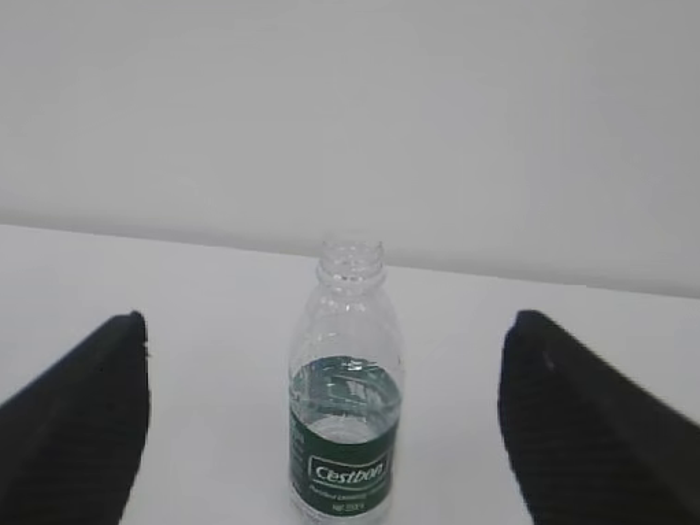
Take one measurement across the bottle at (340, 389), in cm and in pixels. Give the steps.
Actual span ~ 5.6 cm
Edges: (288, 389), (402, 389)
Span in pixels = 402 - 288 = 114 px
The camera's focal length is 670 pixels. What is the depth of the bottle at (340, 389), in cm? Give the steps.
Distance from the camera = focal length * actual span / span in pixels = 670 * 5.6 / 114 = 32.9 cm
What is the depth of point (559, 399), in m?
0.095
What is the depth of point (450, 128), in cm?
55.3
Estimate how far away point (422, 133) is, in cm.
56.0
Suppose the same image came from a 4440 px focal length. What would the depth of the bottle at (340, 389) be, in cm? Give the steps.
Distance from the camera = focal length * actual span / span in pixels = 4440 * 5.6 / 114 = 218.1 cm
